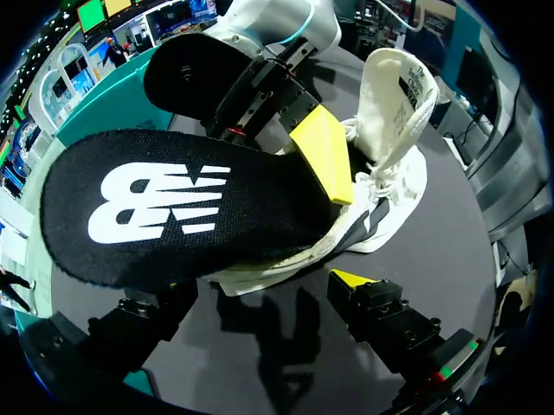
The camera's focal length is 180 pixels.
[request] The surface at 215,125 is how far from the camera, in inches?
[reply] approx. 5.0 in
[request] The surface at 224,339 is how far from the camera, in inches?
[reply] approx. 5.7 in
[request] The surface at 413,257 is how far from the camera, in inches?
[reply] approx. 6.7 in
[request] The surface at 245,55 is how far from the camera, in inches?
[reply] approx. 3.8 in
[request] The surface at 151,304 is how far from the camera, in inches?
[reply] approx. 2.2 in
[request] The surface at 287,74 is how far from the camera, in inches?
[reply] approx. 3.8 in
